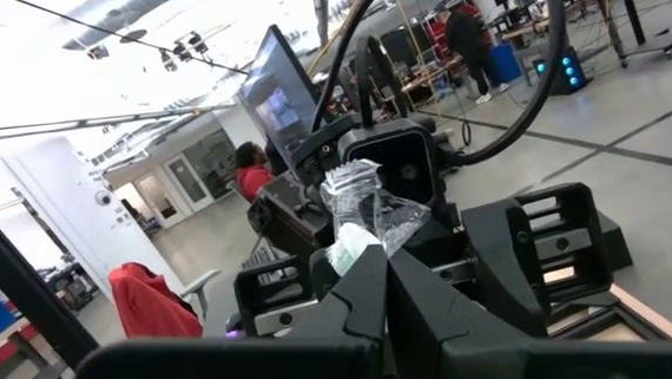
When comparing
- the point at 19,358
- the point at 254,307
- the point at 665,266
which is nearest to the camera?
the point at 254,307

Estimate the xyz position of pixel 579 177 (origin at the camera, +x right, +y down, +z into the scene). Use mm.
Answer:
(1735, -83, 2653)

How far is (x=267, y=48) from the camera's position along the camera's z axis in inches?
36.44

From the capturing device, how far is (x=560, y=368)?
0.034m

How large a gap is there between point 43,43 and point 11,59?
29.2 centimetres

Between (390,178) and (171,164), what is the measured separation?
18.156ft

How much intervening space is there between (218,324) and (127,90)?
431.0cm

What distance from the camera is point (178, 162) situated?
5274 millimetres

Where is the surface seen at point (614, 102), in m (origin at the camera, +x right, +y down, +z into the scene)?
(2.566, -0.802, 3.418)

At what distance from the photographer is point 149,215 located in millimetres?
5157

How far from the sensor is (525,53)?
16.317 ft

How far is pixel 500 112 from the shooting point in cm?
479.5

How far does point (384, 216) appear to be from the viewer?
12.1 centimetres

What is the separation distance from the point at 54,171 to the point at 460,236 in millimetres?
4682

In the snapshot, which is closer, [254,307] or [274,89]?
[254,307]

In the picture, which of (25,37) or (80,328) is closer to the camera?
(80,328)

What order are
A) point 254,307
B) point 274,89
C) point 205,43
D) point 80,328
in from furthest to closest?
point 205,43 → point 274,89 → point 80,328 → point 254,307

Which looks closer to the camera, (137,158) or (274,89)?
(274,89)

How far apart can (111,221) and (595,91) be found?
5.291m

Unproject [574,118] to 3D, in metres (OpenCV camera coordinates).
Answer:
(2.281, -0.675, 3.565)

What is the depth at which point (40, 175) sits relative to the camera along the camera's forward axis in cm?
378.1

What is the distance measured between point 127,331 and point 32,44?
2917 millimetres

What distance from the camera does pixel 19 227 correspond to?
4526 mm
